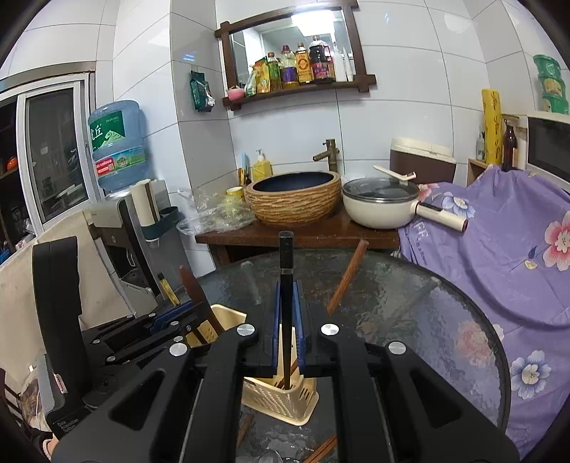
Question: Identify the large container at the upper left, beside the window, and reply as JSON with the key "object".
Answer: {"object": "blue water dispenser bottle"}

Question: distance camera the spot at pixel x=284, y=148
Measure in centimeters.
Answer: The camera is 108.0 cm from the spot at pixel x=284, y=148.

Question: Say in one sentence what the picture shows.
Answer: The picture shows a black gripper at a cream utensil holder on a dark table in a kitchen-like room with pale tiled walls.

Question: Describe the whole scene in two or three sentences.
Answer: A black robotic gripper reaches toward a cream holder with utensils standing in it on a dark, rounded table. Behind it, a wooden counter holds a woven-look basin and a white pan with a lid, with a tap against the tiled wall. A water dispenser stands on the left, and a purple floral cloth hangs on the right.

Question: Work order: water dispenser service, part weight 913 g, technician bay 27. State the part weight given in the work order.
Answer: The part weight is 913 g.

